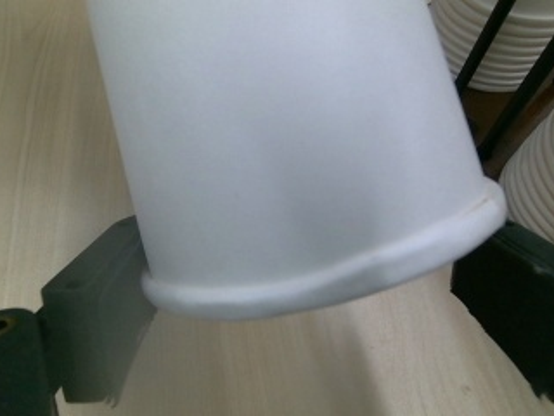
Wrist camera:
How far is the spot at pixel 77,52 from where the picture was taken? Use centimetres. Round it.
Around 25cm.
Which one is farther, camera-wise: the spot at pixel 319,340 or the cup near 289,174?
It would be the spot at pixel 319,340.
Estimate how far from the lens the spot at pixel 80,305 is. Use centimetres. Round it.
Depth: 7cm.
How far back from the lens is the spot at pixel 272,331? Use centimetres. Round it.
The depth is 16cm.
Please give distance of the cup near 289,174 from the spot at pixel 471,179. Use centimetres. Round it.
About 3cm, straight-line.
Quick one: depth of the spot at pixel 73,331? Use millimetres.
68mm or so.
